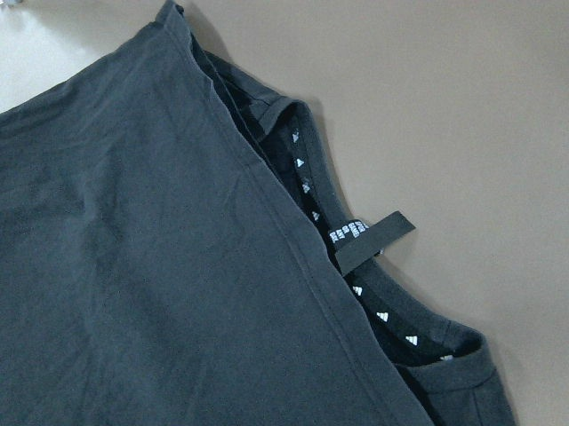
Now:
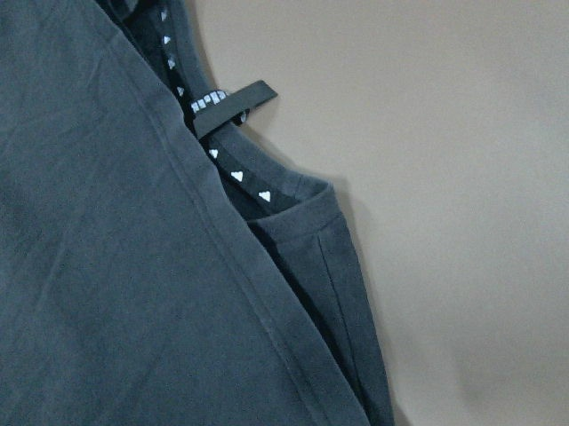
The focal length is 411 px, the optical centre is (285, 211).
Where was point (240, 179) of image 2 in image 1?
[385, 320]
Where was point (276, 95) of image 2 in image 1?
[414, 228]
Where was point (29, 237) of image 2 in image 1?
[173, 351]
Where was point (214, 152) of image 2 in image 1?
[358, 289]
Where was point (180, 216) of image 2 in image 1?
[324, 350]
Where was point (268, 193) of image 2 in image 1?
[415, 338]
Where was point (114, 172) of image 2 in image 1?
[255, 295]
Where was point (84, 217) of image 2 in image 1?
[227, 338]
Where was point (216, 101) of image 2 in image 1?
[356, 233]
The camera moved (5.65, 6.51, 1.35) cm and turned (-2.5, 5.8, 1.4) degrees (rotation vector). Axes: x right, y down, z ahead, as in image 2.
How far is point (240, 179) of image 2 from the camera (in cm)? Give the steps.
In image 1: (385, 320)
Lens distortion: small
Without the rotation = (385, 320) rotated by (2.5, -5.8, -1.4) degrees = (343, 297)
Parallax in y = 297 - 179 = 118 px
Pixels from centre = 297 - 211 = 86 px
Depth = (focal length × move down - pixels from centre × move ahead) / parallax = (411 × 6.51 - 86 × 1.35) / 118 = (2675.61 - 116.1) / 118 = 2559.51 / 118 = 21.7 cm
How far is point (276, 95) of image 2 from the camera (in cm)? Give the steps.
In image 1: (414, 228)
Lens distortion: small
Without the rotation = (414, 228) rotated by (2.5, -5.8, -1.4) degrees = (370, 207)
Parallax in y = 207 - 95 = 112 px
Pixels from centre = 207 - 211 = -4 px
Depth = (focal length × move down - pixels from centre × move ahead) / parallax = (411 × 6.51 - (-4) × 1.35) / 112 = (2675.61 - (-5.4)) / 112 = 2681.01 / 112 = 23.9 cm
